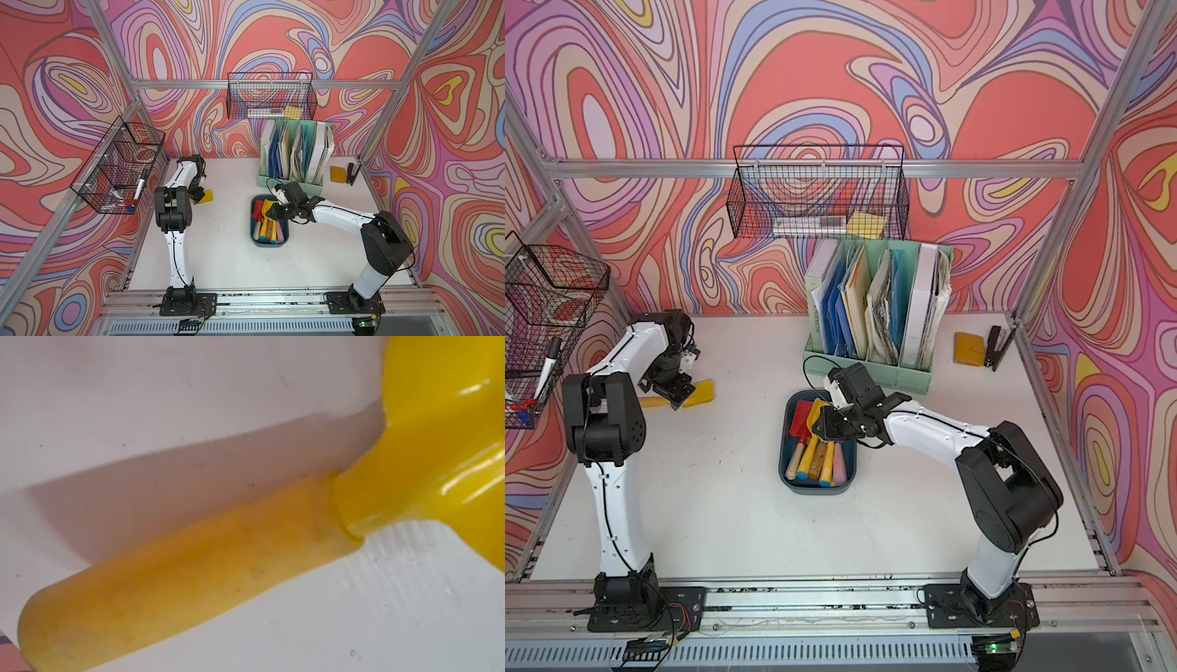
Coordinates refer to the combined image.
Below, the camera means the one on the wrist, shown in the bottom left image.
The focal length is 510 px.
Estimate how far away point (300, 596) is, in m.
0.143
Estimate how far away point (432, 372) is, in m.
0.088
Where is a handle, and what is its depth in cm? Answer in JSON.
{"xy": [188, 569], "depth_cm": 11.8}
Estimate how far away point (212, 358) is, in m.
0.107
